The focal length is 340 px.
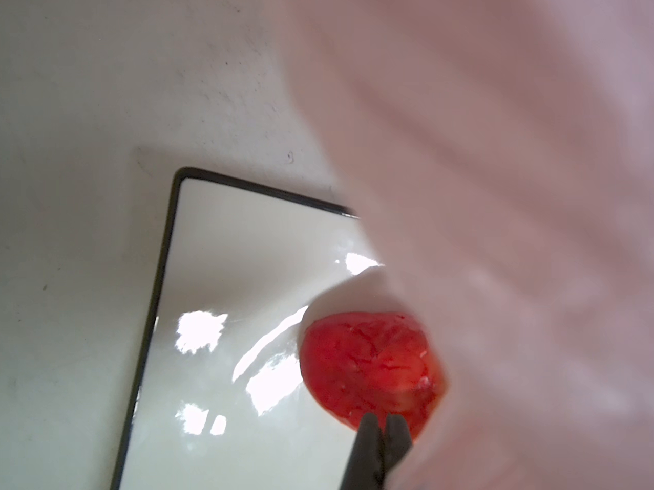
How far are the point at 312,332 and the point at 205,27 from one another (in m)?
0.12

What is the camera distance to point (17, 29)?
0.482ft

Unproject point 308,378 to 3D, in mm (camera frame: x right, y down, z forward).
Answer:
(-6, 52, 147)

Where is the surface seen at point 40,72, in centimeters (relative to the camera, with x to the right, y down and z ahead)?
(-10.5, -6.1, 14.9)

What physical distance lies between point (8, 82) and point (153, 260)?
77mm

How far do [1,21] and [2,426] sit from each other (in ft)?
0.48

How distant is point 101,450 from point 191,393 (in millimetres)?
46

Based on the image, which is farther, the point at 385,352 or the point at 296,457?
the point at 296,457

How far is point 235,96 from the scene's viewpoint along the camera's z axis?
0.502ft

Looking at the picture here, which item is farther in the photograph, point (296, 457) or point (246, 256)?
point (296, 457)

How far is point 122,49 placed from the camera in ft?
0.49

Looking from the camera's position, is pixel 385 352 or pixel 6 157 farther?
pixel 6 157

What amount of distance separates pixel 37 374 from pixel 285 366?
0.318 feet

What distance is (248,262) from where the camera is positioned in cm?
14.8

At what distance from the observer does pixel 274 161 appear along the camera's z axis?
0.515 ft

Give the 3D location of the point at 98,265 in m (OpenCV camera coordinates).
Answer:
(-0.090, 0.007, 0.158)

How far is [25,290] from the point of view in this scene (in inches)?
6.21

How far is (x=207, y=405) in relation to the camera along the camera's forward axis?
159 millimetres

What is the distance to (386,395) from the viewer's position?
0.12m

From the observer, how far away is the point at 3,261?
15.6 cm
